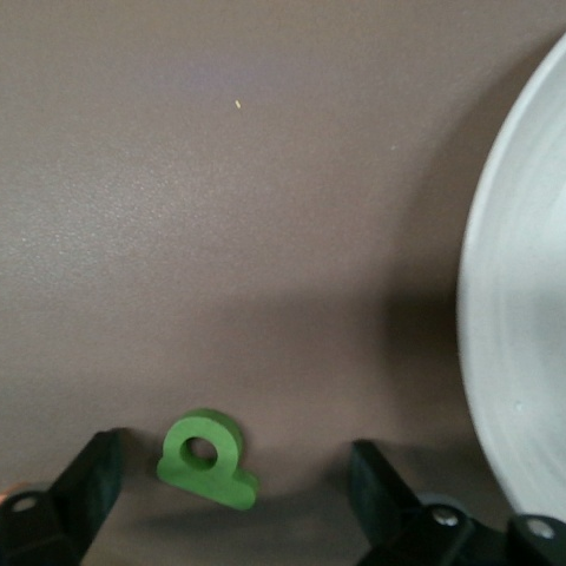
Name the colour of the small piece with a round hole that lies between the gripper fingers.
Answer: Bright green
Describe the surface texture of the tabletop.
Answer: The tabletop has a fine, slightly grainy texture with a soft sheen.
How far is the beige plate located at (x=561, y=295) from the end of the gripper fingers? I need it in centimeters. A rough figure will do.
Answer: 12 cm
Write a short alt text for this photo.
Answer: A small green piece with a round hole lies on a brownish surface between two dark gripper fingers, with part of a pale round dish at the right.
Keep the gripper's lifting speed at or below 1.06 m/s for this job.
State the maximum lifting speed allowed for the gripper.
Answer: The maximum lifting speed allowed is 1.06 m/s.
